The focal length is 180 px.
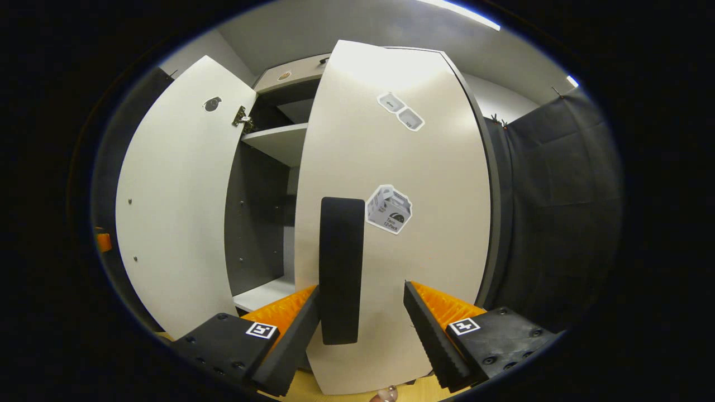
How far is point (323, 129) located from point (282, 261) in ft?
1.714

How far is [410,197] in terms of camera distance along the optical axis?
0.625 ft

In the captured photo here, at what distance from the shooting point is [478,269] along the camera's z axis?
0.181 m

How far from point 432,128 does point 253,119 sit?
1.377ft

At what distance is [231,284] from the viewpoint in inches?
12.13

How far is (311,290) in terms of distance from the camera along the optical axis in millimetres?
132

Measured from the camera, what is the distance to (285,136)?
342mm

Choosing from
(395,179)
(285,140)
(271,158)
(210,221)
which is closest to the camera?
(395,179)

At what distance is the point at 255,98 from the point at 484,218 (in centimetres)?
56.2

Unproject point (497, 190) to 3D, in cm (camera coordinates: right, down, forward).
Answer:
(19.5, -2.4, 19.2)

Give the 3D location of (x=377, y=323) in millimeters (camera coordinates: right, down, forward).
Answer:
(23, 166, 174)

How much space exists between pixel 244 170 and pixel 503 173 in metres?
1.214

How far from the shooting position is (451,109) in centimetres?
20.4

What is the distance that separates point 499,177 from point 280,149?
1084 mm

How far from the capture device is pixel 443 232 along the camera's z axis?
187 millimetres

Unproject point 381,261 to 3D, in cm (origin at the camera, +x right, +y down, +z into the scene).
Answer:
(2.5, 6.9, 18.3)

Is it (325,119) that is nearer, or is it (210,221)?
(325,119)

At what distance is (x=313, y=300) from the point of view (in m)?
0.119

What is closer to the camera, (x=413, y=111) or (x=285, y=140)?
(x=413, y=111)

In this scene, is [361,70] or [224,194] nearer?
[361,70]

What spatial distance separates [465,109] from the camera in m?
0.205

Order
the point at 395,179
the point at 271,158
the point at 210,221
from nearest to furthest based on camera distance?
the point at 395,179 < the point at 210,221 < the point at 271,158

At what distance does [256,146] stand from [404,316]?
19.95 inches
